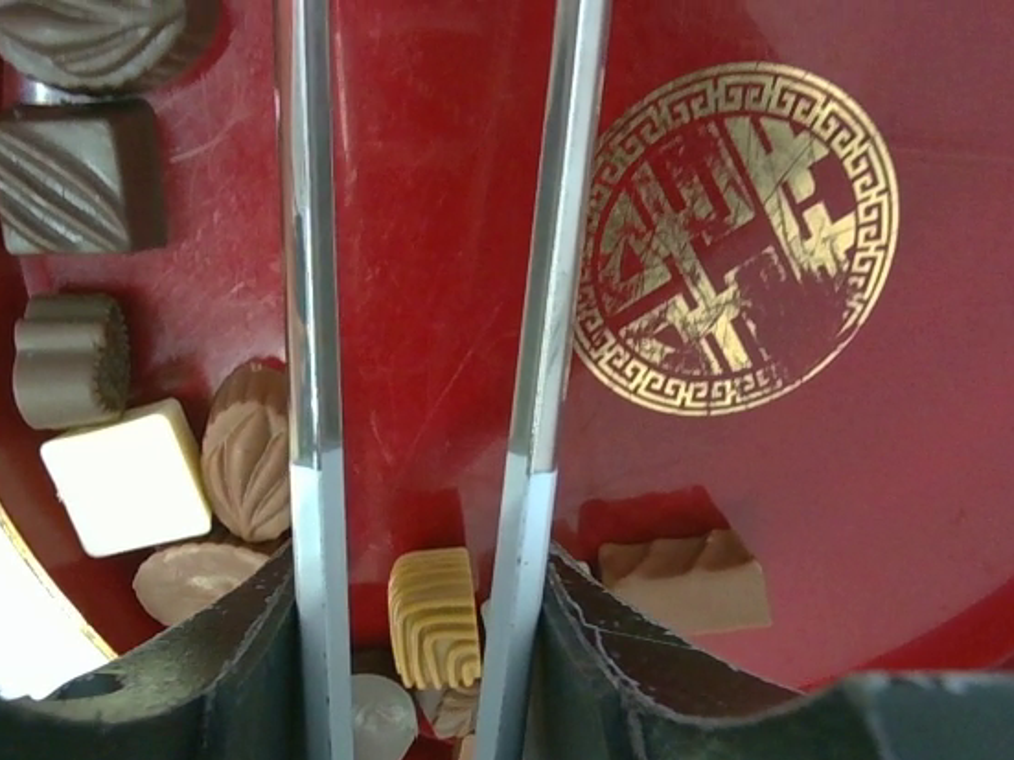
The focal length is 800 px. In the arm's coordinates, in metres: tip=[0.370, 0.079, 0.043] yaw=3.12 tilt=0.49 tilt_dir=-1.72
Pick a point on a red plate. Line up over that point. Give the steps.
Red plate: at (889, 385)
Where the gripper would land: (413, 470)
Offset right in the image ≈ 0.104 m
Offset up in the image ≈ 0.017 m
Image right, in the arm's axes = (cos(yaw), sin(yaw)) = (cos(3.12), sin(3.12)) = (-1.000, 0.022)
Image up, in the arm's axes = (-sin(yaw), cos(yaw)) = (-0.022, -1.000)
Move = offset right * image right + offset up * image up = 0.104 * (-1.000, 0.022) + 0.017 * (-0.022, -1.000) = (-0.104, -0.015) m
Goal = tip + move = (0.370, 0.079) + (-0.104, -0.015) = (0.266, 0.064) m
Distance to move = sqrt((-0.104)^2 + (-0.015)^2) = 0.105 m
Lined up before moving (within 0.02 m)? 0.105 >= 0.02, so no
